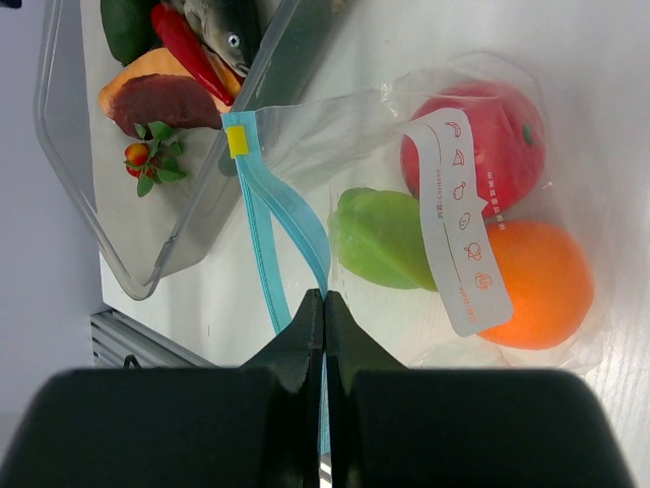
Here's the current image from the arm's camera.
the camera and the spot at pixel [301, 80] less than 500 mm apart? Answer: yes
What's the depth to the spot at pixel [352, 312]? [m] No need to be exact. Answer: 0.36 m
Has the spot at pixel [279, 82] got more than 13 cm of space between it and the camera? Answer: yes
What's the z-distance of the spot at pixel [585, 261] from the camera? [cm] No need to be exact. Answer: 24 cm
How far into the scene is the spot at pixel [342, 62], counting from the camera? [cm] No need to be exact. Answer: 32 cm
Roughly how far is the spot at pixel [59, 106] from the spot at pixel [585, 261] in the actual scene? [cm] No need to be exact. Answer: 60 cm
